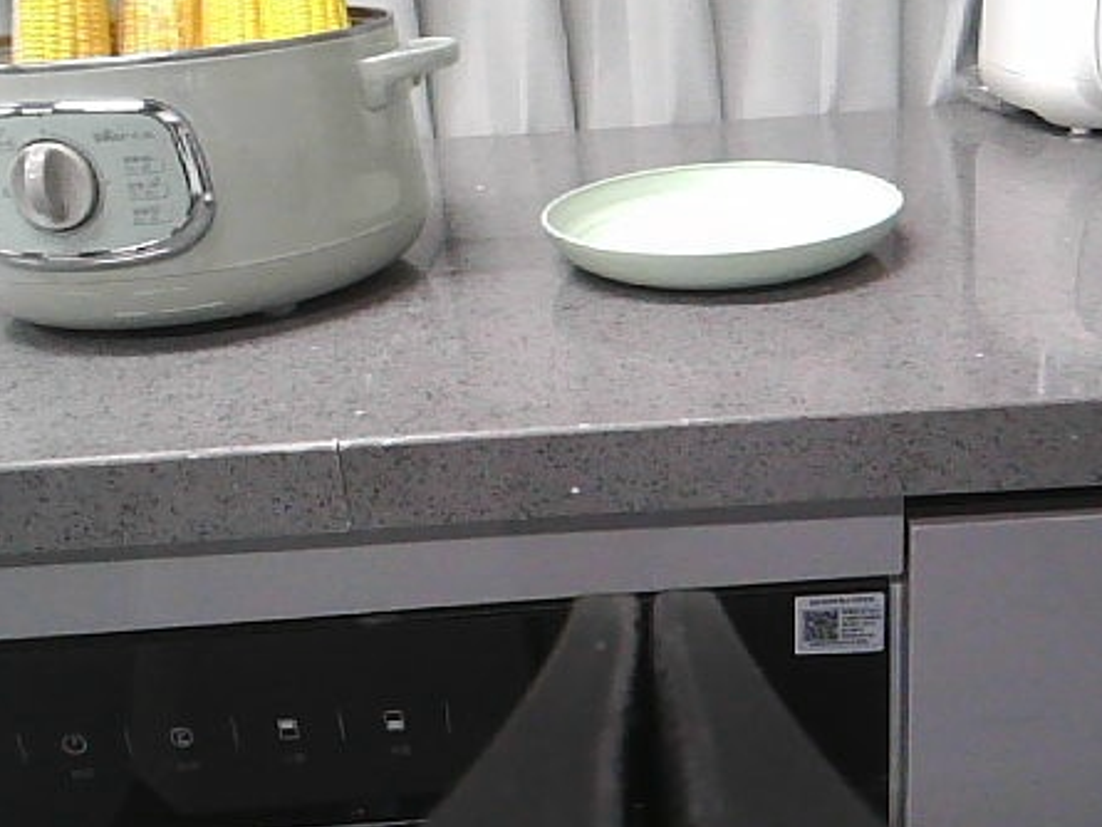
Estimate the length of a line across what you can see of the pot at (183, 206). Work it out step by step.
Physical size ~ 12.1 cm
Endpoints: (171, 55), (192, 319)
Apparent size = sqrt((192 - 171)**2 + (319 - 55)**2) = 265 px
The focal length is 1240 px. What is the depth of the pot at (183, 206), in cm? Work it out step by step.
Depth = focal length * physical size / apparent size = 1240 * 12.1 / 265 = 56.6 cm
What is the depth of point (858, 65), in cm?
106.5
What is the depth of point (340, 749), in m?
0.559
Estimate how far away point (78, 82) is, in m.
0.545
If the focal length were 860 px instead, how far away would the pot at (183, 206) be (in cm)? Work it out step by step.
Depth = focal length * physical size / apparent size = 860 * 12.1 / 265 = 39.3 cm
